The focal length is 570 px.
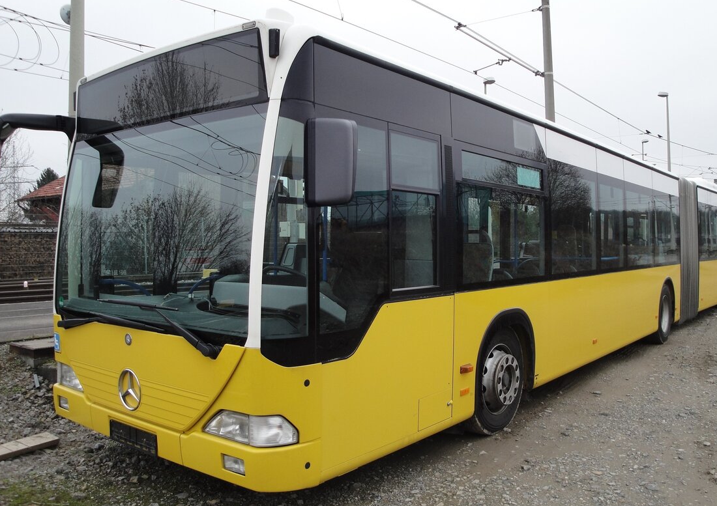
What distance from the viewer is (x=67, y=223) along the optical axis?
4203 mm

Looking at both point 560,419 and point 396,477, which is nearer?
point 396,477

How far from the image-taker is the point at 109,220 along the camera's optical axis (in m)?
3.88

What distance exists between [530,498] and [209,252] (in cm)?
273

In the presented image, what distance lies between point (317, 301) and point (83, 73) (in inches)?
203

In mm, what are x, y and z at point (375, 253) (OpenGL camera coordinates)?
(107, 0, -3653)

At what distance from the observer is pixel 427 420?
4.13 meters

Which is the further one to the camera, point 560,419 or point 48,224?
point 48,224

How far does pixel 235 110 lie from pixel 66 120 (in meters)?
1.71

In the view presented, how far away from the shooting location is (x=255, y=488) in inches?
121

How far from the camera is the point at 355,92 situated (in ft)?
11.9

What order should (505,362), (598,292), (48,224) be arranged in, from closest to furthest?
(505,362) → (598,292) → (48,224)

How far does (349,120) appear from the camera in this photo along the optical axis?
302 cm

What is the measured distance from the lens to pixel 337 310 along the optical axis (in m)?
3.35

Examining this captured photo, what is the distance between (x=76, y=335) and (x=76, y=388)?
1.37ft

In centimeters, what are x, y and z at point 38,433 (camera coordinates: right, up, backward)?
(-278, -157, -499)

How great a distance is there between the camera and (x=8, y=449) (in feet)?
14.7

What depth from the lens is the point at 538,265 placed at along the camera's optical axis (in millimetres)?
5678

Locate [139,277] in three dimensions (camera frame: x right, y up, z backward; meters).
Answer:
(-1.41, -0.16, -3.69)

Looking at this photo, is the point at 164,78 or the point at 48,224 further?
the point at 48,224

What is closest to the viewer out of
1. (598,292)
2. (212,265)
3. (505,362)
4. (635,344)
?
(212,265)

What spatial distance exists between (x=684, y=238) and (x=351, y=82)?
9.63m

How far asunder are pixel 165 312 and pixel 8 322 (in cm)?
985
